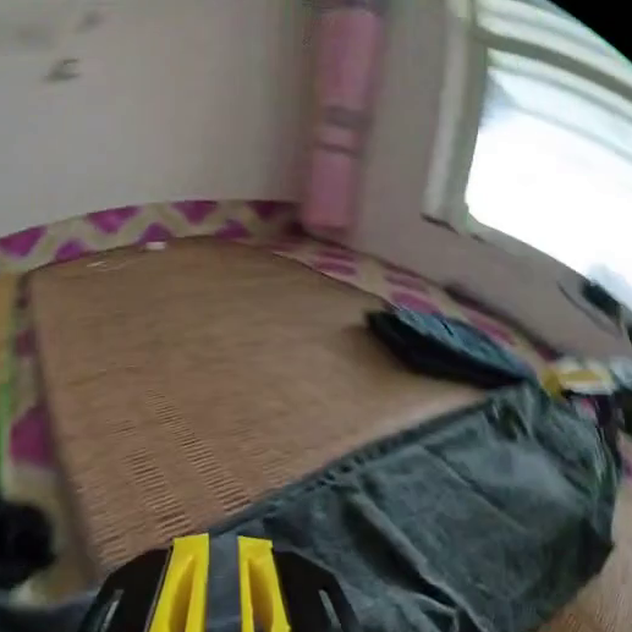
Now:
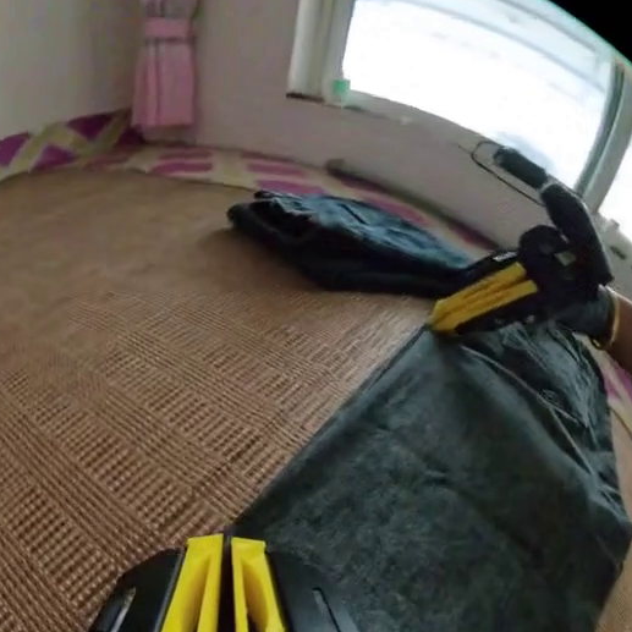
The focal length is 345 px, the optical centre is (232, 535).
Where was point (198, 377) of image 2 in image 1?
[346, 403]
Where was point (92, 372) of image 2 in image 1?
[289, 386]
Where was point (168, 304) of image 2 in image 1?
[327, 365]
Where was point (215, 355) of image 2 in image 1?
[354, 395]
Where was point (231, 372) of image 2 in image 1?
[362, 405]
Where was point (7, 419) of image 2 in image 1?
[242, 394]
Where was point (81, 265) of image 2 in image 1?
[269, 327]
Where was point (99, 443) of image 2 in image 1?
[297, 417]
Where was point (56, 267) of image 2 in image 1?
[252, 323]
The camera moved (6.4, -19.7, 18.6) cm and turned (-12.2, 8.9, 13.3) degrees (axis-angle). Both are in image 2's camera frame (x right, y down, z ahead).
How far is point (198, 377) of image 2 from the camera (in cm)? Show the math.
Match in image 1: (346, 403)
Lens distortion: too large to triangulate
Depth by eye: about 25.6 cm
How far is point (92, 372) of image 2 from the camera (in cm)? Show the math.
Match in image 1: (289, 386)
Lens distortion: too large to triangulate
Depth by eye: about 25.3 cm
